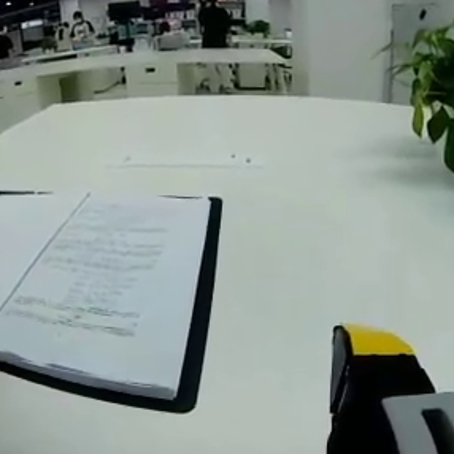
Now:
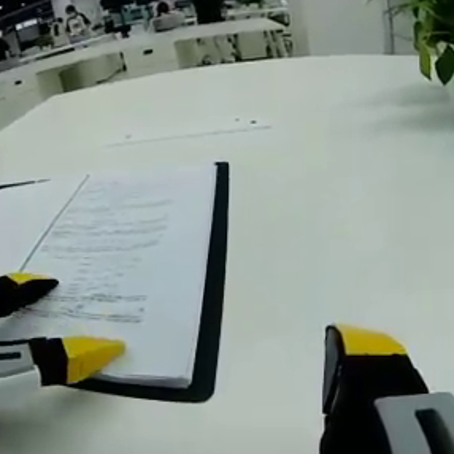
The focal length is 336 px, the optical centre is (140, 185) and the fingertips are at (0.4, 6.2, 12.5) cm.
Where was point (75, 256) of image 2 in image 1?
[74, 269]
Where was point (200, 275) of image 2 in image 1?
[189, 300]
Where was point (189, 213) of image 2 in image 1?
[183, 242]
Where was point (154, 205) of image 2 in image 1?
[150, 231]
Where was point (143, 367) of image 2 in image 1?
[133, 377]
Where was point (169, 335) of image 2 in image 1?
[158, 351]
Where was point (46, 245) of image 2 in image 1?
[48, 256]
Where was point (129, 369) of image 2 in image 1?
[120, 377]
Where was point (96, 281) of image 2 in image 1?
[93, 295]
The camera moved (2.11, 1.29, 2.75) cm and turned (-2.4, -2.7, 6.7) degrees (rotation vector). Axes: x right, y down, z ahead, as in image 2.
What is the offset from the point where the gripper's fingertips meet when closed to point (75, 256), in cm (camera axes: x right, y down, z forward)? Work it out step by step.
Match in image 1: (74, 269)
Lens distortion: small
With the camera's turn undone = (74, 269) rotated by (2.4, 2.7, -6.7) degrees = (100, 260)
Parallax in x = 100 − 75 = 25 px
Pixels from centre = 100 − 140 = -40 px
Depth = (focal length × move right − pixels from centre × move ahead) ÷ parallax = (336 × 2.11 − (-40) × 2.75) ÷ 25 = (708.96 − (-110)) ÷ 25 = 818.96 ÷ 25 = 32.8 cm
Right of the camera ≈ -6.5 cm
Down from the camera ≈ 7.1 cm
From the fingertips = (right, down, depth) − fingertips = (-6.5, 7.1, 32.8) − (0.4, 6.2, 12.5) = (-6.9, 0.9, 20.3) cm
Between the fingers? no
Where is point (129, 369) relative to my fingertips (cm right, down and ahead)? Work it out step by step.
Match in image 1: (120, 377)
Lens distortion: too large to triangulate
Estimated depth ≈ 20.0 cm
Right of the camera ≈ -0.7 cm
Down from the camera ≈ 12.2 cm
From the fingertips = (right, down, depth) − fingertips = (-0.7, 12.2, 20.0) − (0.4, 6.2, 12.5) = (-1.1, 6.0, 7.5) cm
Between the fingers? no
